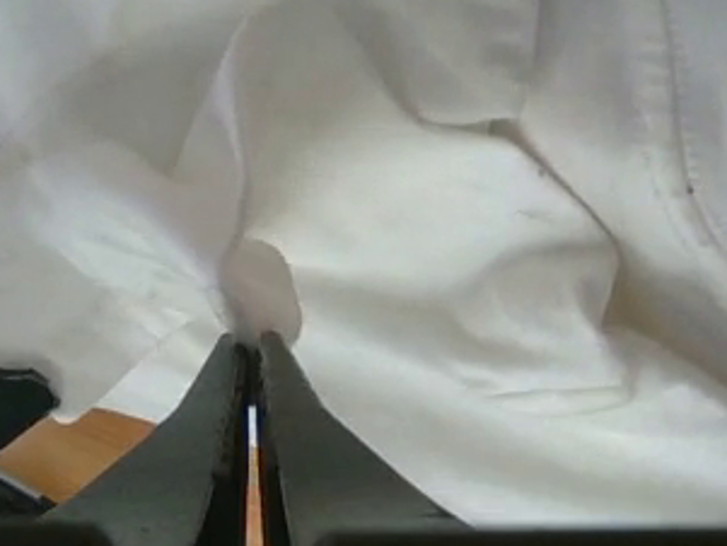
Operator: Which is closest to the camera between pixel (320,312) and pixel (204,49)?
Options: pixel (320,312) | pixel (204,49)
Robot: pixel (204,49)
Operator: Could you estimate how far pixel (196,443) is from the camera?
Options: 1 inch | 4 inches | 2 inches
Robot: 4 inches
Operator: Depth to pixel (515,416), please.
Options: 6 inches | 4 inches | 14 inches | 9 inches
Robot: 9 inches
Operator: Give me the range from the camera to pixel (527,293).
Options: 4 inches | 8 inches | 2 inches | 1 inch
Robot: 8 inches
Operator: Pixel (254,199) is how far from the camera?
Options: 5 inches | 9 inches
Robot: 9 inches
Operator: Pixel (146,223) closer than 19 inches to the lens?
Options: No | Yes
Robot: Yes
